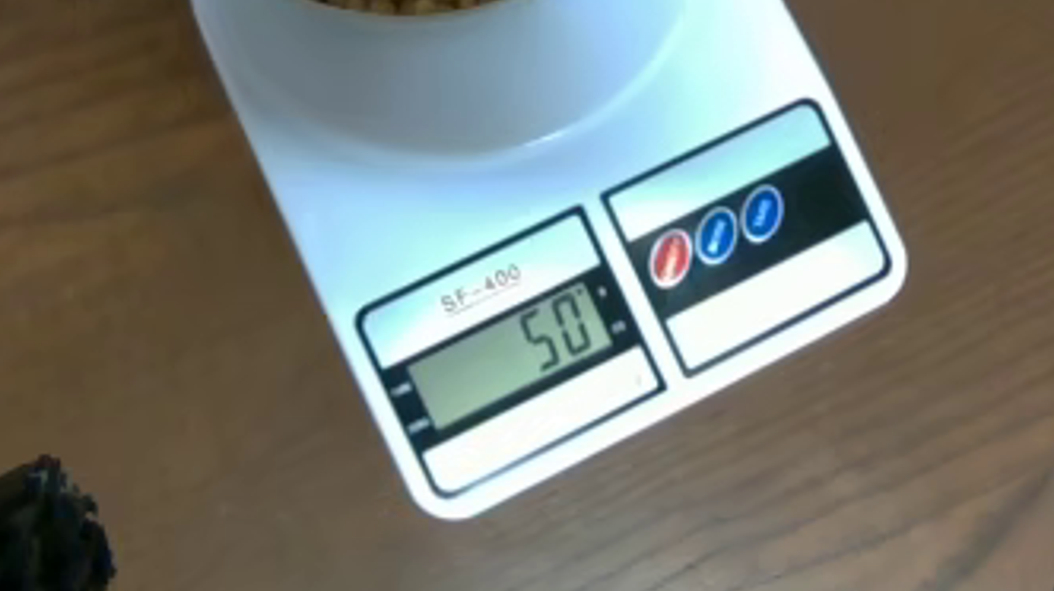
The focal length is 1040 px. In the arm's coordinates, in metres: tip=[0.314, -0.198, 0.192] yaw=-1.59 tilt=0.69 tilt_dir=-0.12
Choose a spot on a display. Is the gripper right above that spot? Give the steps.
Display: at (541, 338)
Spot straight below the gripper: (522, 460)
Offset right in the picture ≈ 0.004 m
Offset up in the picture ≈ 0.032 m
Picture right, in the arm's axes = (cos(yaw), sin(yaw)) = (cos(-1.59), sin(-1.59)) = (-0.019, -1.000)
Picture up, in the arm's axes = (-sin(yaw), cos(yaw)) = (1.000, -0.019)
Move = offset right × picture right + offset up × picture up = 0.004 × (-0.019, -1.000) + 0.032 × (1.000, -0.019) = (0.032, -0.005) m
Target = tip + move = (0.314, -0.198) + (0.032, -0.005) = (0.346, -0.203) m
Distance to move = √(0.032² + (-0.005)²) = 0.032 m
Lined up (within 0.02 m)? 0.032 ≥ 0.02, so no
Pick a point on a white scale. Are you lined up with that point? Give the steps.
White scale: at (569, 274)
Spot straight below the gripper: (522, 460)
Offset right in the picture ≈ 0.012 m
Offset up in the picture ≈ 0.049 m
Picture right, in the arm's axes = (cos(yaw), sin(yaw)) = (cos(-1.59), sin(-1.59)) = (-0.019, -1.000)
Picture up, in the arm's axes = (-sin(yaw), cos(yaw)) = (1.000, -0.019)
Move = offset right × picture right + offset up × picture up = 0.012 × (-0.019, -1.000) + 0.049 × (1.000, -0.019) = (0.049, -0.013) m
Target = tip + move = (0.314, -0.198) + (0.049, -0.013) = (0.363, -0.211) m
Distance to move = √(0.049² + (-0.013)²) = 0.051 m
Lined up (within 0.02 m)? 0.051 ≥ 0.02, so no
